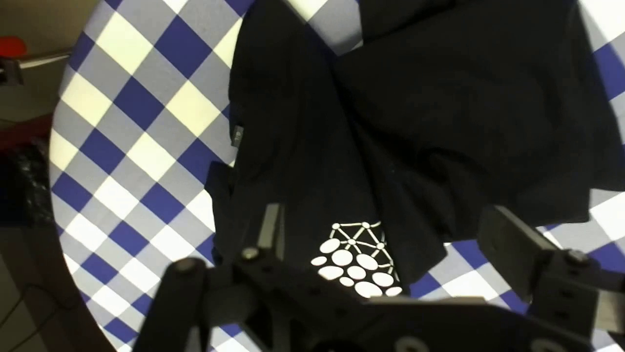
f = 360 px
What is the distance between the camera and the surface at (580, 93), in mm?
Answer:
The surface at (580, 93) sits about 296 mm away.
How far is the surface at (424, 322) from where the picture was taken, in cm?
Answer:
Roughly 8.8 cm.
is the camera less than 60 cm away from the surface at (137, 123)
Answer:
yes
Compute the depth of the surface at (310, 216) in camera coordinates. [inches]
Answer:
Around 14.4 in.
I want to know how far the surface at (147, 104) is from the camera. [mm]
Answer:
The depth is 365 mm.
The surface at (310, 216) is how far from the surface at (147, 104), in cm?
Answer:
About 20.1 cm.
